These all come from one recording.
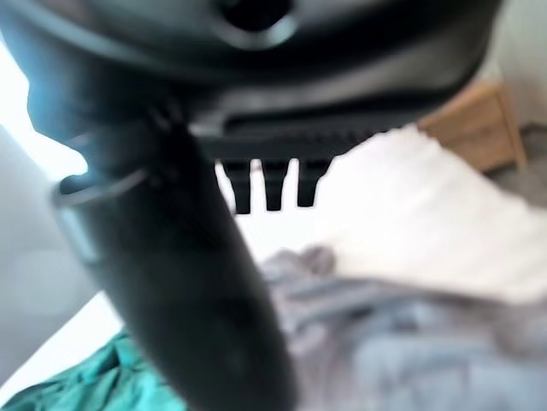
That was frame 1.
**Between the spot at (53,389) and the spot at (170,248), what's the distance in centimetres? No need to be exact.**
50 cm

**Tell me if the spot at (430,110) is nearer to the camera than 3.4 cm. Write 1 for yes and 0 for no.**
0

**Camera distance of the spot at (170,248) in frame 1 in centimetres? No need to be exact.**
7 cm

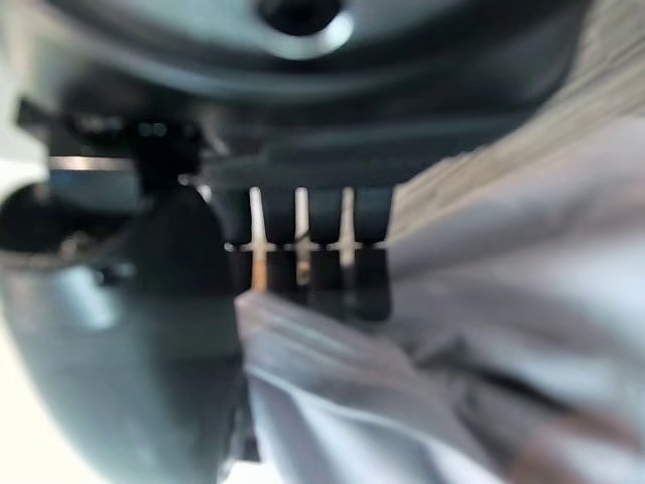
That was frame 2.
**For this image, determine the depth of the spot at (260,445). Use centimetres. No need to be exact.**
11 cm

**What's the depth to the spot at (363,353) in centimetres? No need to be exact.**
12 cm

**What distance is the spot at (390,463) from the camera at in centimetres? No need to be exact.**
11 cm

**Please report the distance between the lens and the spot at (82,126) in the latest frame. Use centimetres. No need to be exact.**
6 cm

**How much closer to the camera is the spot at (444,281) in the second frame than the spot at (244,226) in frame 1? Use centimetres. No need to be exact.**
46 cm

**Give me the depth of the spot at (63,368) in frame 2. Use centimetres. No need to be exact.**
7 cm

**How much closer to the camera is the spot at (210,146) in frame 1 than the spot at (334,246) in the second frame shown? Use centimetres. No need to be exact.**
6 cm

